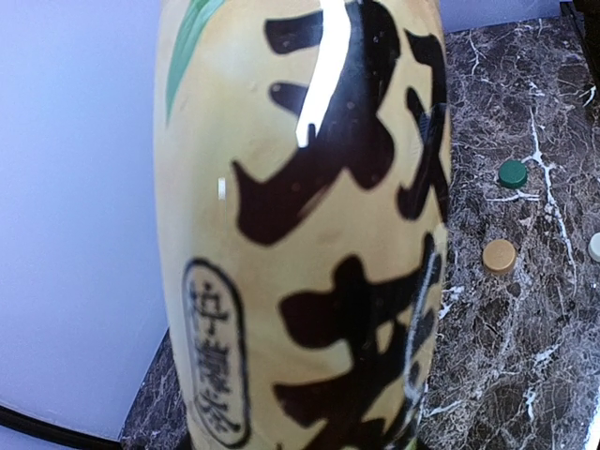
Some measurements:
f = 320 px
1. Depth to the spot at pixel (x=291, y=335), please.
About 4.9 centimeters
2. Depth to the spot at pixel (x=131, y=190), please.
About 58.0 centimeters
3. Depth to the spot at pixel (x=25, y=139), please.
About 42.2 centimeters
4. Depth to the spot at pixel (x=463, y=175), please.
About 39.3 centimeters
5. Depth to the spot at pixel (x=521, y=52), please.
About 43.2 centimeters
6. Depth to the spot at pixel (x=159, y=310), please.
About 62.9 centimeters
